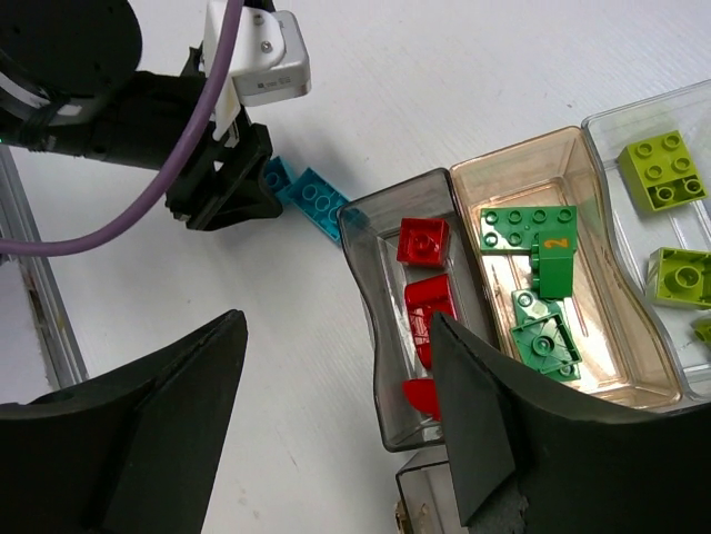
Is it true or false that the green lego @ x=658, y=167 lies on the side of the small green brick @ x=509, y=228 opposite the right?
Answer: False
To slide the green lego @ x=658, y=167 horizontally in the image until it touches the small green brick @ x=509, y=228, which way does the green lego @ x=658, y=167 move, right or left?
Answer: Left
